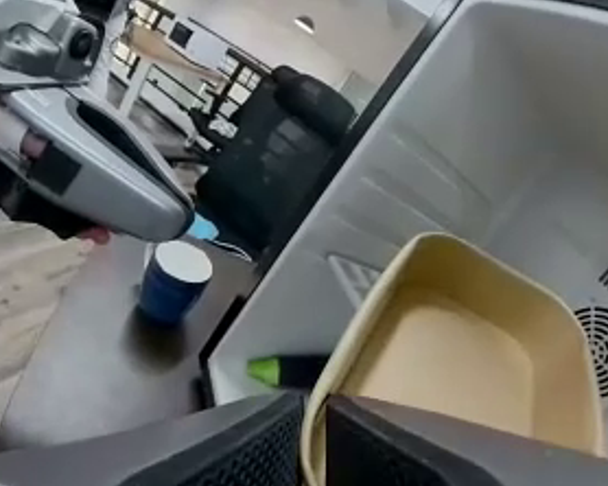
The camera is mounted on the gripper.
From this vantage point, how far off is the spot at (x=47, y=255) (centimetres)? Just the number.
123.6
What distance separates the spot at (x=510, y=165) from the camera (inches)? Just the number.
11.7
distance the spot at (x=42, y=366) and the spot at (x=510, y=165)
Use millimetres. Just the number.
515
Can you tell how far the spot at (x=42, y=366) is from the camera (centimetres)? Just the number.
27.5
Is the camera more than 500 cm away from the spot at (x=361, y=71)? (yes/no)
no
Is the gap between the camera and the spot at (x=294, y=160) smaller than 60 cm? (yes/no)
no
